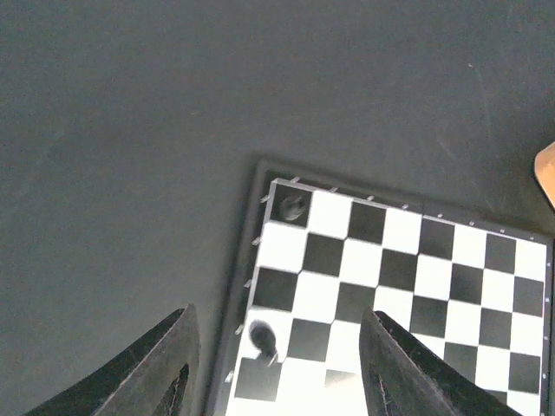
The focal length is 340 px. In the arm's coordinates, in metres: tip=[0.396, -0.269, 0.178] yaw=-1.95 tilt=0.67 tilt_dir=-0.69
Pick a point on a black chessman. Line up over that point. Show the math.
Black chessman: pixel (263, 337)
Where the gripper would land: (231, 295)
Gap right in the image: about 0.022 m
Gap up in the image: about -0.029 m
Image right, in the arm's axes = (cos(yaw), sin(yaw)) = (cos(-1.95), sin(-1.95)) = (-0.370, -0.929)
Image up, in the arm's axes = (-sin(yaw), cos(yaw)) = (0.929, -0.370)
Move = gap right * image right + gap up * image up = 0.022 * (-0.370, -0.929) + (-0.029) * (0.929, -0.370) = (-0.035, -0.010) m
Goal = tip + move = (0.396, -0.269) + (-0.035, -0.010) = (0.361, -0.279) m
Length of the move = sqrt((-0.035)^2 + (-0.010)^2) = 0.036 m
Lined up already (within 0.02 m)? 0.036 >= 0.02, so no
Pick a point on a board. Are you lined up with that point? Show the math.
Board: pixel (463, 279)
Where the gripper would land: (231, 295)
Gap right in the image: about 0.188 m
Gap up in the image: about 0.011 m
Image right, in the arm's axes = (cos(yaw), sin(yaw)) = (cos(-1.95), sin(-1.95)) = (-0.370, -0.929)
Image up, in the arm's axes = (-sin(yaw), cos(yaw)) = (0.929, -0.370)
Move = gap right * image right + gap up * image up = 0.188 * (-0.370, -0.929) + 0.011 * (0.929, -0.370) = (-0.059, -0.179) m
Goal = tip + move = (0.396, -0.269) + (-0.059, -0.179) = (0.337, -0.448) m
Length of the move = sqrt((-0.059)^2 + (-0.179)^2) = 0.188 m
Lined up (within 0.02 m)? 0.188 >= 0.02, so no
